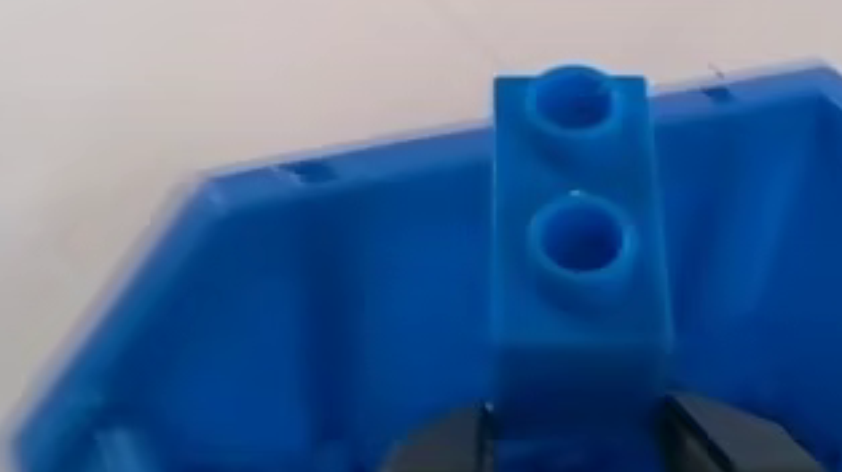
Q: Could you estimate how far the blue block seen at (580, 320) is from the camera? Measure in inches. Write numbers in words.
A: four inches
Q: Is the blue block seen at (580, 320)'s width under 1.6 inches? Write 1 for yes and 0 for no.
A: 1
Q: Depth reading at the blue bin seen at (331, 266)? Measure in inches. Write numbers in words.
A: seven inches
